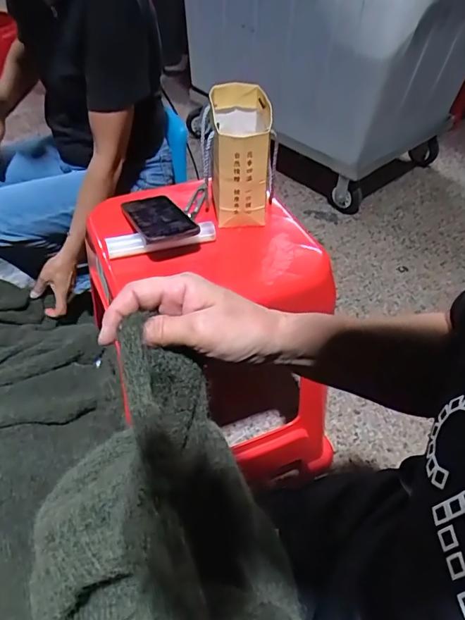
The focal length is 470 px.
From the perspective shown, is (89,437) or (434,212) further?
(434,212)

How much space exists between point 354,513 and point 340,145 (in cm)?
121.1

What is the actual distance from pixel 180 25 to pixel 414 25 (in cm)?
136.9

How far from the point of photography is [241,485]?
1.270 ft

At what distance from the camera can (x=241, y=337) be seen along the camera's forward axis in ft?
1.011

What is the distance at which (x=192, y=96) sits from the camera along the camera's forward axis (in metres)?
1.742

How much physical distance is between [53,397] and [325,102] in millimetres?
1132

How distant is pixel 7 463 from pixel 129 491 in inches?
17.67

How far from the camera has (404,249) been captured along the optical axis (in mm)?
1501

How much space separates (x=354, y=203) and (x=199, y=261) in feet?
3.495

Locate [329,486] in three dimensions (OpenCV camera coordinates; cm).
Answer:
(9.9, 18.0, 47.6)

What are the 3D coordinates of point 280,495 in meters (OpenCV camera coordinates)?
(0.051, 0.198, 0.499)

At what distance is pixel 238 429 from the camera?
104.0 cm

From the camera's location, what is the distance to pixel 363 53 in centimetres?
122.2

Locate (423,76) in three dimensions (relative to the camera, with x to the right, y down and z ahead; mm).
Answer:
(569, -694, 1388)

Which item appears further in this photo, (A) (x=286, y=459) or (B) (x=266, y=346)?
(A) (x=286, y=459)

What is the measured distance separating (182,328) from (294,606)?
0.257 m

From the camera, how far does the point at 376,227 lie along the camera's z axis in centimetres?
159.4

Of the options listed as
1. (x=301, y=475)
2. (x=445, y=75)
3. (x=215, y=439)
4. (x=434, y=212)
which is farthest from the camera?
(x=434, y=212)

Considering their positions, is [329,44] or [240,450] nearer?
[240,450]

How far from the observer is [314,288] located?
62.8 cm

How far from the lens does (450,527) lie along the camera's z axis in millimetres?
226

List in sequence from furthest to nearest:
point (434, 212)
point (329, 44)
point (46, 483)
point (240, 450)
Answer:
point (434, 212), point (329, 44), point (240, 450), point (46, 483)
